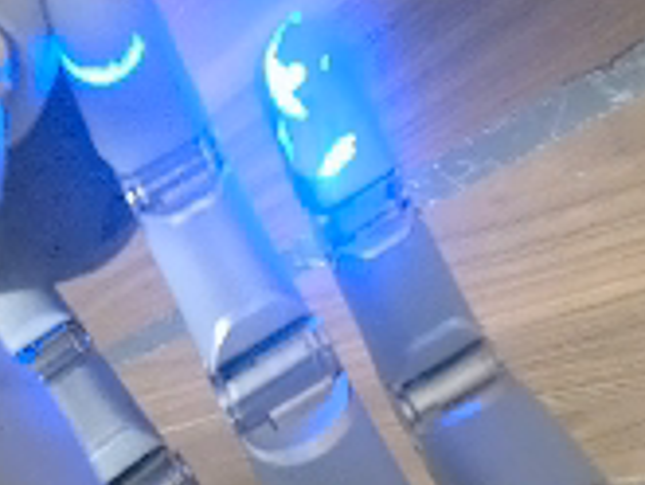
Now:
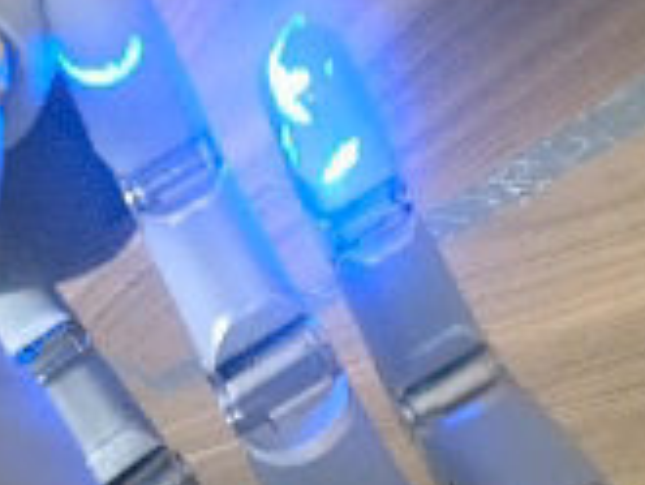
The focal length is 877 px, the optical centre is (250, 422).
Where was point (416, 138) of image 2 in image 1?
hidden
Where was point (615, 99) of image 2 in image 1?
[499, 126]
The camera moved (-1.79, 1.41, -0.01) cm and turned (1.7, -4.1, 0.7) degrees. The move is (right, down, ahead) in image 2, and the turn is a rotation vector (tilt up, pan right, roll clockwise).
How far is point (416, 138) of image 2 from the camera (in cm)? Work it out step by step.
In image 1: hidden, so can't triangulate
Depth ≈ 33.2 cm
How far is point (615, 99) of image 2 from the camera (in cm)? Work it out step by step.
In image 1: (499, 126)
Lens distortion: small, but non-square pixels can throw off triangulation
Depth ≈ 28.9 cm
